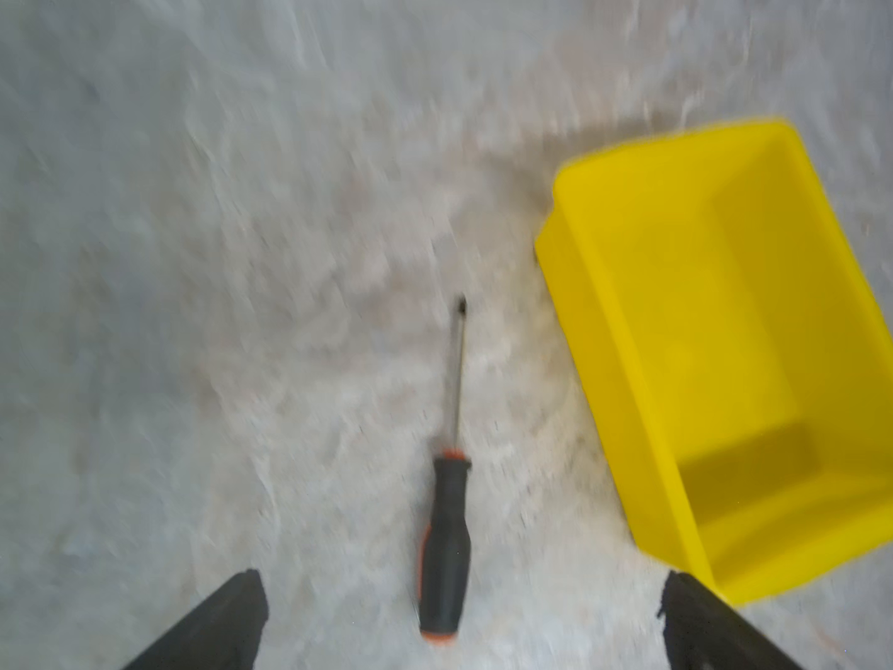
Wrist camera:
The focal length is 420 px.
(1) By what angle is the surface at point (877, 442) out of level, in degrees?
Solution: 83 deg
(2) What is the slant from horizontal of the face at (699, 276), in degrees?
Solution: 1 deg
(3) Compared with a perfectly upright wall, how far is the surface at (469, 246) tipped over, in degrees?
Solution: 90 deg
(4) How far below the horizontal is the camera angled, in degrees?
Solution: 76 deg
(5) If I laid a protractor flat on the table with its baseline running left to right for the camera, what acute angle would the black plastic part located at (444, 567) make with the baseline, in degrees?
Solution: 82 deg
